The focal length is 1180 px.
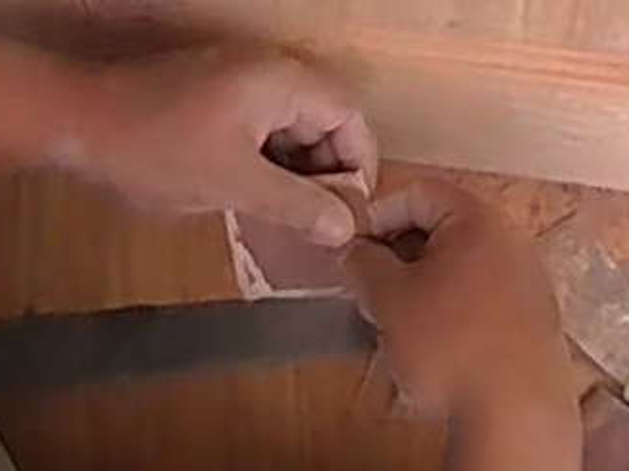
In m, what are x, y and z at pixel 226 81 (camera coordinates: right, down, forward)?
(-0.036, -0.064, 0.496)

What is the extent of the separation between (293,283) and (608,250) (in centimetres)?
19.7

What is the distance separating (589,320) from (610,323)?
0.012 meters

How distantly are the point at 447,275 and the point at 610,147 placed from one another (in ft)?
0.584

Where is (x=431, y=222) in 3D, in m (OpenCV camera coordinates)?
(0.049, -0.006, 0.492)

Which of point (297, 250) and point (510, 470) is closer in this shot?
point (510, 470)

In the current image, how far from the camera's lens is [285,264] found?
0.537 metres

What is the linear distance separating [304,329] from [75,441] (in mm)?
137

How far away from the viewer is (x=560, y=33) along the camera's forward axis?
0.512 meters

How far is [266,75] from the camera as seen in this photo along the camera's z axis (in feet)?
1.649

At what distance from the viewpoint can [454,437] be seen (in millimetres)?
449

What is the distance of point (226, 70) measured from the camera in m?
0.497

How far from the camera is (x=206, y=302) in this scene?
26.21 inches

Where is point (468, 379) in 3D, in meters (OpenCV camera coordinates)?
(0.058, 0.055, 0.443)

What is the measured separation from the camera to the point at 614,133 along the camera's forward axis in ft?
1.905

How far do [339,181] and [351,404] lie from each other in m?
0.181

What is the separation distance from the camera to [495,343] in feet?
1.449

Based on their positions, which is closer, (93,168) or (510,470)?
(510,470)

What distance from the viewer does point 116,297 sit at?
0.676 m

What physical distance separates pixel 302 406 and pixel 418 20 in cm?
24.2
